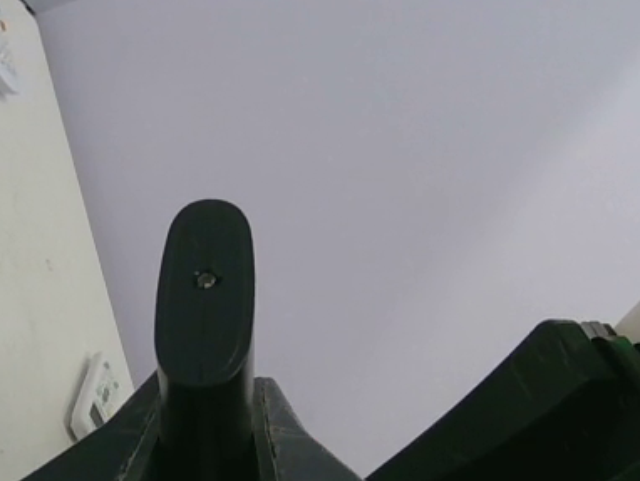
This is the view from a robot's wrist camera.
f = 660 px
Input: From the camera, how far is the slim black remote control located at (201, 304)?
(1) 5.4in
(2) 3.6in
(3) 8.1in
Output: 2
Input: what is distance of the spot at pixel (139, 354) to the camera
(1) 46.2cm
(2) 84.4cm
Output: 2
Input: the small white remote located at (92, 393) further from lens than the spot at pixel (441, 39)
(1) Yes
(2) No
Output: 2
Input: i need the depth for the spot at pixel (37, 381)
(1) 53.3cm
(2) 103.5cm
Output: 1
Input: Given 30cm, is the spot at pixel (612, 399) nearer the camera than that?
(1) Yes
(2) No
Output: 1
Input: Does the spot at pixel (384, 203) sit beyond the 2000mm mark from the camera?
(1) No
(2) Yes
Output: 1
